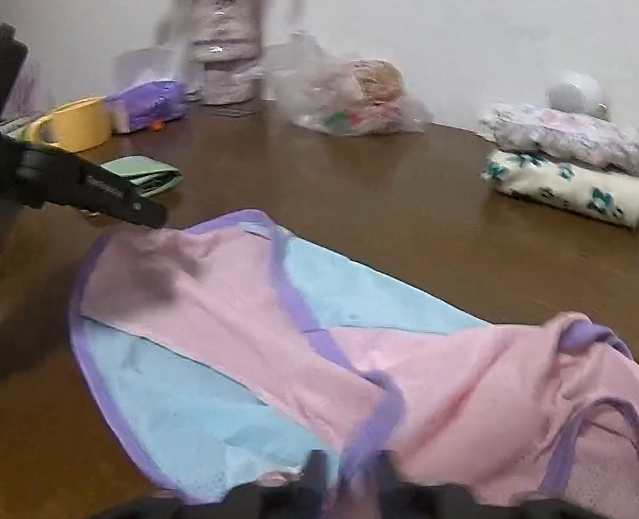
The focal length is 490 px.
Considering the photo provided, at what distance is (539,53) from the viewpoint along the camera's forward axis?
1.944 feet

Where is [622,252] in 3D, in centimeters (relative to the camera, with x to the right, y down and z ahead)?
(26.0, -1.6, 36.4)

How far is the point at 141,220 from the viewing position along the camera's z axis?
0.307 metres

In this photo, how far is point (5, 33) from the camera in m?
0.197

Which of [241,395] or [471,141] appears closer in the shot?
[241,395]

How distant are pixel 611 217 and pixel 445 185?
0.171 m

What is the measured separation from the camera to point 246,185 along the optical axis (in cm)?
49.3

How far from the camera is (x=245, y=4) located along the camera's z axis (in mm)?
844

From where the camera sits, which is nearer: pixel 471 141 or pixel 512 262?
pixel 512 262

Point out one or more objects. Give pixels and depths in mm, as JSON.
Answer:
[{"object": "wooden table", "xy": [547, 252], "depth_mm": 359}]

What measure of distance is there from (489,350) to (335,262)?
0.150 m

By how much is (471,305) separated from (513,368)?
3.72 inches

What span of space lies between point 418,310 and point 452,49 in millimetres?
546

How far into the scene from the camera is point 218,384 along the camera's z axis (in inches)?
9.43

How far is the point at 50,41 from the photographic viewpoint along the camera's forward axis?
148.5cm

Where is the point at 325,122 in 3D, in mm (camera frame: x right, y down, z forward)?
(6, -195, 669)

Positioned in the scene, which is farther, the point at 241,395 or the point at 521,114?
the point at 521,114

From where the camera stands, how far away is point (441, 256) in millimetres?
350
